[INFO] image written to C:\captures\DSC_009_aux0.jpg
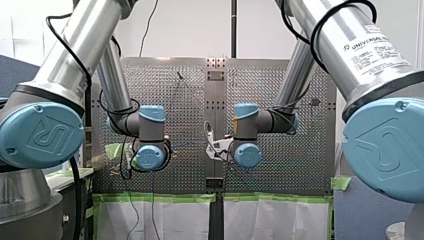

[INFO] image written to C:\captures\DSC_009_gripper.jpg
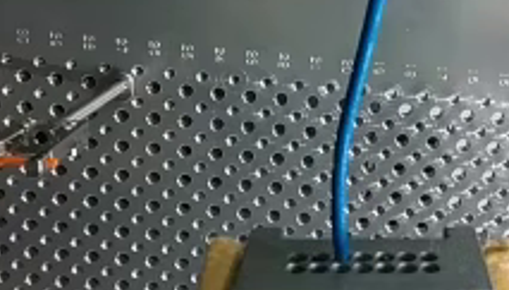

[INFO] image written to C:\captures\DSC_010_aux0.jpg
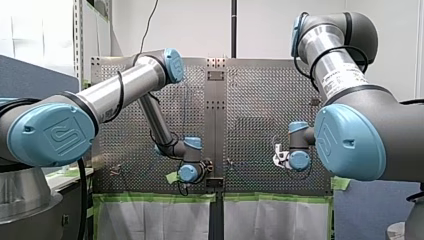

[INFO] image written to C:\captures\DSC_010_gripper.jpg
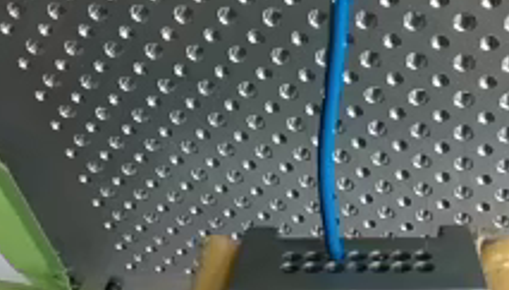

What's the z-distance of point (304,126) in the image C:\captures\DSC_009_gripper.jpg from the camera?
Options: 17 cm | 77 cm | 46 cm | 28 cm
46 cm
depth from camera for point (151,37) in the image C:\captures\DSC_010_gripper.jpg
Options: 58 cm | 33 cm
33 cm
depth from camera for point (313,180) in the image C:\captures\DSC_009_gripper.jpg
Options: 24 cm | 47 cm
47 cm
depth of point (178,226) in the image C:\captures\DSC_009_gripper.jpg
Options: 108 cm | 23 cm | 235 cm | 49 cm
49 cm
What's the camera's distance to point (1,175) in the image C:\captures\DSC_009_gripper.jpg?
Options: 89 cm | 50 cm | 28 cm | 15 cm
50 cm
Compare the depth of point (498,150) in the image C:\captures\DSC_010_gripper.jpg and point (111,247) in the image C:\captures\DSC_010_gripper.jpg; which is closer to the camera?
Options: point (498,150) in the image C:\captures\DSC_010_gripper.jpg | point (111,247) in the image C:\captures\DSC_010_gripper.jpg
point (498,150) in the image C:\captures\DSC_010_gripper.jpg
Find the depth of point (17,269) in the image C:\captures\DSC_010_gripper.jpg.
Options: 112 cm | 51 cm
51 cm
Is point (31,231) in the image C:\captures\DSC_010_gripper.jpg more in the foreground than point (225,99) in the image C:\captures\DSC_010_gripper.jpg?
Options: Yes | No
No
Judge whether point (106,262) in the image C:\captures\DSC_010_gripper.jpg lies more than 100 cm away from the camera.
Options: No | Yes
No
